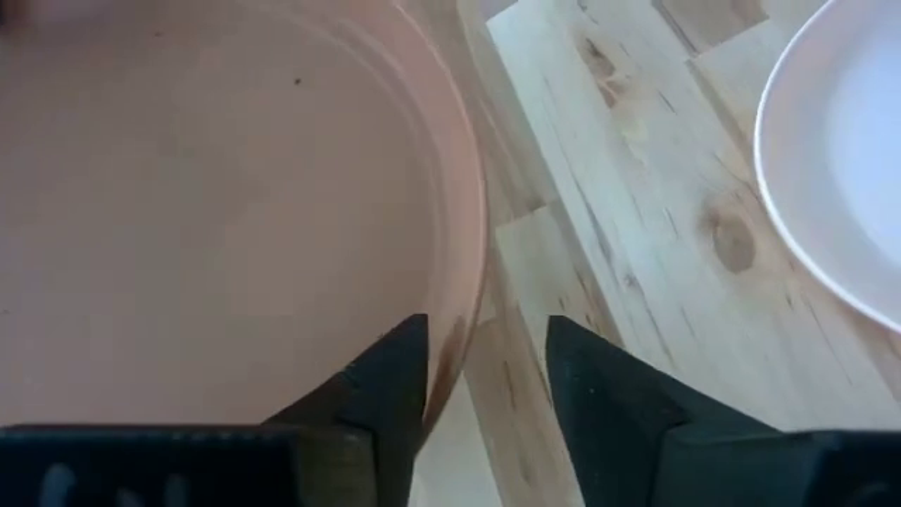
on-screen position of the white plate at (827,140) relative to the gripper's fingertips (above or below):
Above.
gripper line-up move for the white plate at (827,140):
16.4 centimetres to the right, 3.5 centimetres up.
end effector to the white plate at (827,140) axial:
12.1 centimetres.
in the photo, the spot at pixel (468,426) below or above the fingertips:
Below.
